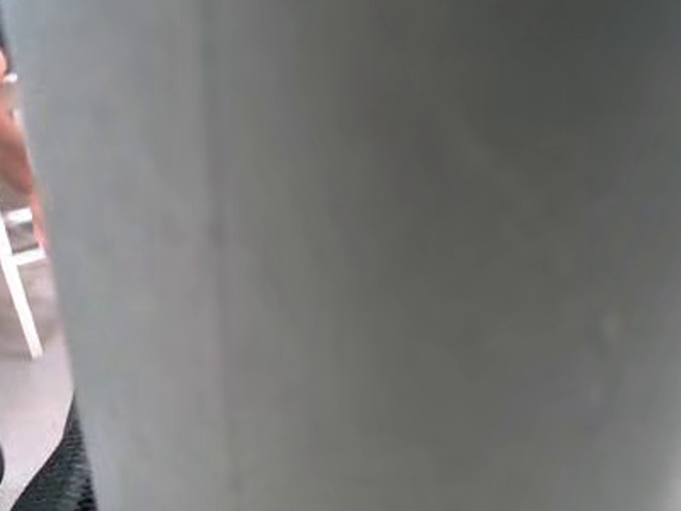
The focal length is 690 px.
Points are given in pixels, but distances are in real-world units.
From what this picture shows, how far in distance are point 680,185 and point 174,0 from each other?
0.038 meters

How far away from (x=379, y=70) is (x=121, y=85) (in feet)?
0.062

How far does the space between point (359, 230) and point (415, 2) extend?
1.5cm

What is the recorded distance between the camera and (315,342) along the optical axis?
0.171 ft

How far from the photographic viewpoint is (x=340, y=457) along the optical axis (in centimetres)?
5.5

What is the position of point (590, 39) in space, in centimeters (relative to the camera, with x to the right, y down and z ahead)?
(1.6, -1.4, 4.7)

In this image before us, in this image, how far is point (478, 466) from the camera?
5.6 cm

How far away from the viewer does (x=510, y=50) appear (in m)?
0.046

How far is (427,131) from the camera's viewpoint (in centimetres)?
4.7

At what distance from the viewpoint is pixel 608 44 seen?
4.7cm

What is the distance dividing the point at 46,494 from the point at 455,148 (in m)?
0.053

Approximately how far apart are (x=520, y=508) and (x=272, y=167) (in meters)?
0.035

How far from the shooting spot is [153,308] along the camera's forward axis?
54 mm

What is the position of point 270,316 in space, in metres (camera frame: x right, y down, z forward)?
(-0.005, 0.005, 0.052)

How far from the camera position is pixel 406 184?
0.158 feet

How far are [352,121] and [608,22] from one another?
1.8 cm

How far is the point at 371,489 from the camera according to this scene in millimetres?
56

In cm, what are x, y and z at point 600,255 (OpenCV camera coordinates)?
(1.8, 0.0, 5.1)
